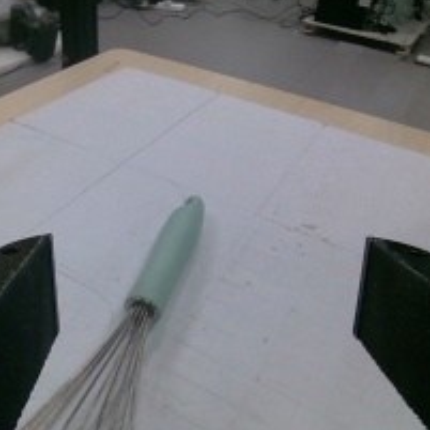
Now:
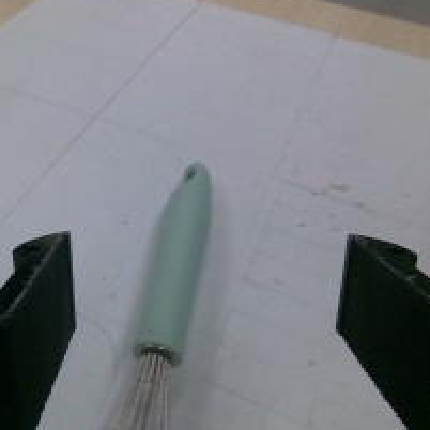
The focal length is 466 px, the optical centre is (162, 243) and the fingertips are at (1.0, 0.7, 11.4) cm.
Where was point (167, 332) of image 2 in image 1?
[152, 292]
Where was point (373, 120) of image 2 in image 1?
[346, 184]
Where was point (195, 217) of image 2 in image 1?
[188, 228]
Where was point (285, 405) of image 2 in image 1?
[239, 364]
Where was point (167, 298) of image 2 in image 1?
[156, 272]
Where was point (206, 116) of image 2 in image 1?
[210, 169]
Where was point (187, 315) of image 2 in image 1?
[170, 291]
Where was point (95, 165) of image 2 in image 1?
[116, 195]
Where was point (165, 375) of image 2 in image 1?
[147, 325]
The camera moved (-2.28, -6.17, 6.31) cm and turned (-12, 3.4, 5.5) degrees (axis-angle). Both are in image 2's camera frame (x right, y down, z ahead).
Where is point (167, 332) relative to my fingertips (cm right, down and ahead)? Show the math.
Same point in image 1: (152, 292)
Lens distortion: small
Corrected for the turn = (152, 292) rotated by (12, -3.4, -5.5) degrees = (124, 196)
Disparity in y = 196 - 332 = -136 px
Pixels from centre = 196 - 243 = -47 px
Depth = (focal length · move down - pixels from centre · move ahead) / disparity = (466 · (-6.17) - (-47) · 6.31) / (-136) = (-2875.22 - (-296.57)) / (-136) = -2578.65 / (-136) = 19.0 cm
Right of the camera = (x - centre x) · depth / focal length = (167 - 162) · 19.0 / 466 = 0.2 cm
Down from the camera = (y - centre y) · depth / focal length = (332 - 243) · 19.0 / 466 = 3.6 cm
Offset = (right, down, depth) - fingertips = (0.2, 3.6, 19.0) - (1.0, 0.7, 11.4) = (-0.8, 2.9, 7.6) cm
Would closing now pinch that exact spot? no
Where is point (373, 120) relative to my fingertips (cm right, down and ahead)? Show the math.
Same point in image 1: (346, 184)
Lens distortion: small
Corrected for the turn = (346, 184) rotated by (12, -3.4, -5.5) degrees = (312, 66)
Disparity in x = 312 - 373 = -61 px
Pixels from centre = 312 - 162 = 150 px
Depth = (focal length · move right - pixels from centre · move ahead) / disparity = (466 · (-2.28) - 150 · 6.31) / (-61) = (-1062.48 - 946.5) / (-61) = -2008.98 / (-61) = 32.9 cm
Right of the camera = (x - centre x) · depth / focal length = (373 - 162) · 32.9 / 466 = 14.9 cm
Down from the camera = (y - centre y) · depth / focal length = (120 - 243) · 32.9 / 466 = -8.7 cm
Offset = (right, down, depth) - fingertips = (14.9, -8.7, 32.9) - (1.0, 0.7, 11.4) = (13.9, -9.4, 21.5) cm
Would closing now pinch that exact spot? no
